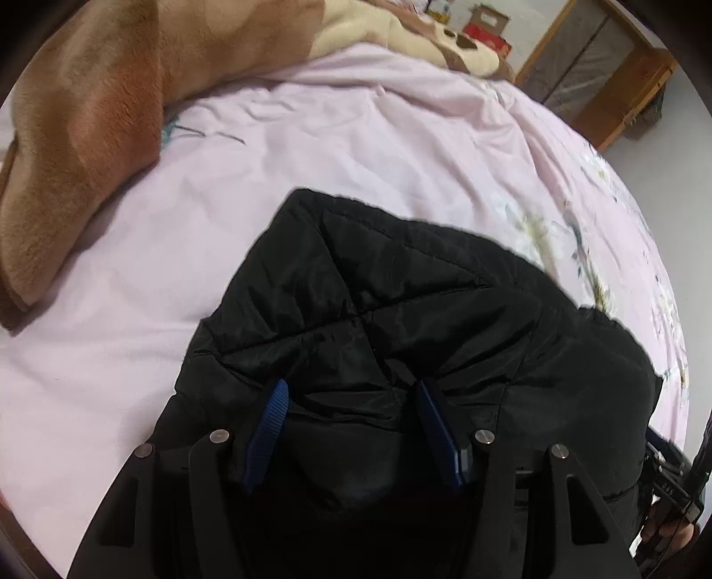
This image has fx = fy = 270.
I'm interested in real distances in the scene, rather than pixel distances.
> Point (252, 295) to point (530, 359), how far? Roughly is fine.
About 16 centimeters.
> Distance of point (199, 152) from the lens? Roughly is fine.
Point (199, 152) sits about 22 centimeters away.
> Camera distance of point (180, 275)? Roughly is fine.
That's 17 centimeters.
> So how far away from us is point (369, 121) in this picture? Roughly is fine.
Depth: 28 centimeters.
